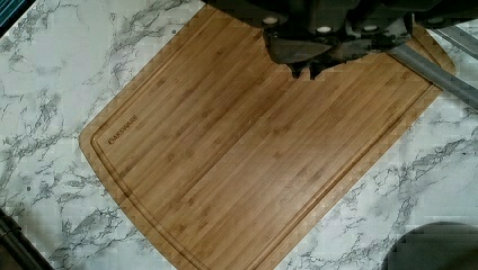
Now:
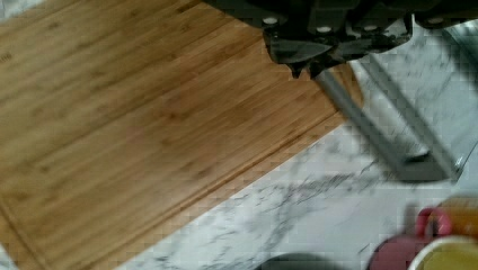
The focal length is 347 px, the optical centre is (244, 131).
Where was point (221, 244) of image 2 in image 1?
[352, 233]
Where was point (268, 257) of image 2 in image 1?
[403, 233]
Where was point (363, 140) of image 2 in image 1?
[464, 104]
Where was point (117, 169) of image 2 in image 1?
[245, 188]
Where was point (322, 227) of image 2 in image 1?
[446, 197]
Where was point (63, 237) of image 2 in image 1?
[220, 254]
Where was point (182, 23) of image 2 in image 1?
[261, 47]
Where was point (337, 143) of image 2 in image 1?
[439, 113]
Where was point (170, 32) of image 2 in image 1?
[254, 58]
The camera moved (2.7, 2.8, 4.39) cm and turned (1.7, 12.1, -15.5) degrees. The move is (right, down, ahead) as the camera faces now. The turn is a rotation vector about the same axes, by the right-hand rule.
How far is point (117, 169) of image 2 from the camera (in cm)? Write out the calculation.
Same point in image 1: (245, 188)
Lens distortion: small
With the camera's turn undone = (245, 188) rotated by (-1.7, -12.1, 15.5) degrees = (154, 188)
Disparity in x = 154 − 117 = 37 px
Pixels from centre = 154 − 244 = -90 px
Depth = (focal length × move right − pixels from centre × move ahead) / disparity = (347 × 2.7 − (-90) × 4.39) / 37 = (936.9 − (-395.1)) / 37 = 1332 / 37 = 36.0 cm
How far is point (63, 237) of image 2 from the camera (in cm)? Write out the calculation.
Same point in image 1: (220, 254)
Lens distortion: small
With the camera's turn undone = (220, 254) rotated by (-1.7, -12.1, 15.5) degrees = (108, 250)
Disparity in x = 108 − 63 = 45 px
Pixels from centre = 108 − 244 = -136 px
Depth = (focal length × move right − pixels from centre × move ahead) / disparity = (347 × 2.7 − (-136) × 4.39) / 45 = (936.9 − (-597.04)) / 45 = 1533.94 / 45 = 34.1 cm
